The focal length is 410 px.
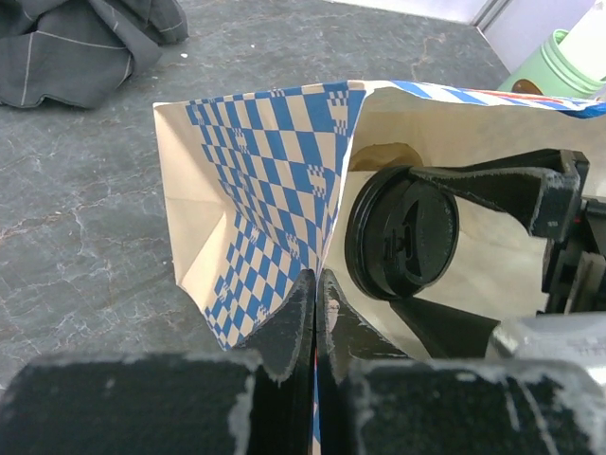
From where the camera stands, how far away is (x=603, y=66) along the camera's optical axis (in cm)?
55.6

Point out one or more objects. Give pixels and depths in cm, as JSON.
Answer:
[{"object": "paper bag", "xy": [258, 180], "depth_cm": 18.5}]

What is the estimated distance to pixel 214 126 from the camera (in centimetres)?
20.2

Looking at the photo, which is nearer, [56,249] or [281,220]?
[281,220]

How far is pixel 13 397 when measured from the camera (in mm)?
33

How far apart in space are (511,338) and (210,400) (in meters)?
0.090

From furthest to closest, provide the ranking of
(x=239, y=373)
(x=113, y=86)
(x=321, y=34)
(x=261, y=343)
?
(x=321, y=34)
(x=113, y=86)
(x=261, y=343)
(x=239, y=373)

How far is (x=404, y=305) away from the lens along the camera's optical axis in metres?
0.254

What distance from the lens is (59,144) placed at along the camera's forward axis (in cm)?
38.2

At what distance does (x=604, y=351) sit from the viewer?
0.088 metres

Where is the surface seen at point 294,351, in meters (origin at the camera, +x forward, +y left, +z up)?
(0.078, 0.001, -0.024)

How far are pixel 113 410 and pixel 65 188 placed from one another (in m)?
0.388

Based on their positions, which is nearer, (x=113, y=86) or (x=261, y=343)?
(x=261, y=343)

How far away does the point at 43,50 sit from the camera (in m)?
0.376

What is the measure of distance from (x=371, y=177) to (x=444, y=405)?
0.220 metres

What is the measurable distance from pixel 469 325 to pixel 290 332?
17.9 centimetres

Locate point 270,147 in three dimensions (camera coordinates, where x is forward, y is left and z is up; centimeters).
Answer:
(16.2, 1.3, 3.1)

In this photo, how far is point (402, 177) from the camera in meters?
0.242
